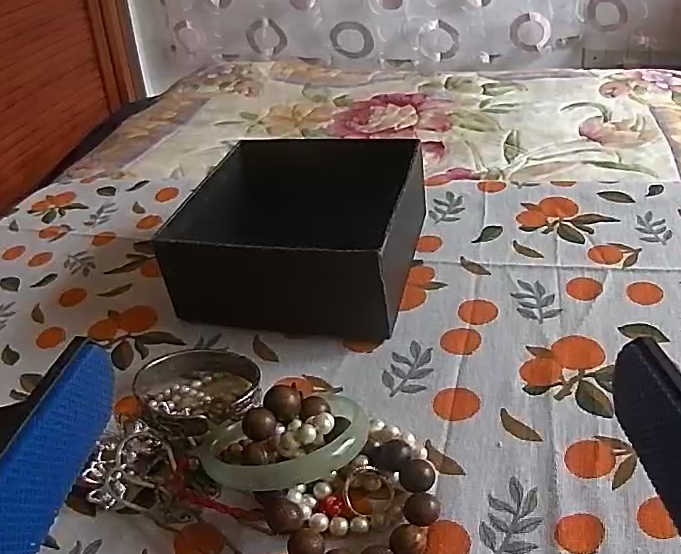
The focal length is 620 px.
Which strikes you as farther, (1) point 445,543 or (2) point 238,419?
(2) point 238,419

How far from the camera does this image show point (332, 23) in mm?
2108

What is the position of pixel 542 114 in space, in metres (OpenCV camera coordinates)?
(0.409, -0.320, 1.166)

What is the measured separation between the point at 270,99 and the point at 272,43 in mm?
952

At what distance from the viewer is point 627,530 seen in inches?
8.12

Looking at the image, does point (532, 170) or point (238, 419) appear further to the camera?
point (532, 170)

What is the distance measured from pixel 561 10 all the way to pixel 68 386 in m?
2.186

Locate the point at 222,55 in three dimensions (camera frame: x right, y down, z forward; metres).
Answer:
(-0.469, -0.853, 2.268)

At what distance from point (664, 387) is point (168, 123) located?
1.283 m

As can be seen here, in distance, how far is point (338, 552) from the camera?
0.211m

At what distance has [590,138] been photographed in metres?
1.070

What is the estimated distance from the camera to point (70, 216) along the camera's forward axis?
481 millimetres

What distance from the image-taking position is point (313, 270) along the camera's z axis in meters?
0.300

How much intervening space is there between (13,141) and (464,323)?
42.86 inches

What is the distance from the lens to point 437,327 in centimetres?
32.2

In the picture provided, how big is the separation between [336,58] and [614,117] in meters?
1.303

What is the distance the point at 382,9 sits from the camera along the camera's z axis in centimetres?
203.9

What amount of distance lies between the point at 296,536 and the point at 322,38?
2167 mm

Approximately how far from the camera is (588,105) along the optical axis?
1.174 m

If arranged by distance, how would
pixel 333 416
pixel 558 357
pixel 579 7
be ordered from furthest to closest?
pixel 579 7, pixel 558 357, pixel 333 416

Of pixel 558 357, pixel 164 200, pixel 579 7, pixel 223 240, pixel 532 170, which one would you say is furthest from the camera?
pixel 579 7

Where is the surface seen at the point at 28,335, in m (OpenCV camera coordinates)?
(-0.196, 0.043, 0.355)

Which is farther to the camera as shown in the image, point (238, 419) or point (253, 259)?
point (253, 259)
